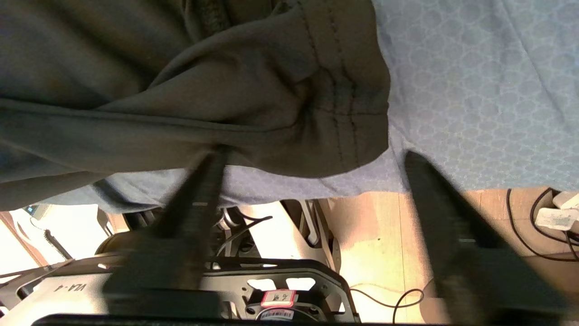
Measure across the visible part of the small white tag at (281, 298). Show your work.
Physical size: about 3.8 cm
Edge pixels: (263, 298), (294, 298)
Size in the image = 294 - 263 = 31 px
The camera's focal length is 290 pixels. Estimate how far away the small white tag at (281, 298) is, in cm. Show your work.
Distance = focal length * physical size / size in the image = 290 * 3.8 / 31 = 35.5 cm
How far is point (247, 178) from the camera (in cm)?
19.4
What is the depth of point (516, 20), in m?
0.108
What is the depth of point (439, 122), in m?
0.140
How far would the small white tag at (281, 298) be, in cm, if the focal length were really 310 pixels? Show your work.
Distance = focal length * physical size / size in the image = 310 * 3.8 / 31 = 38.0 cm
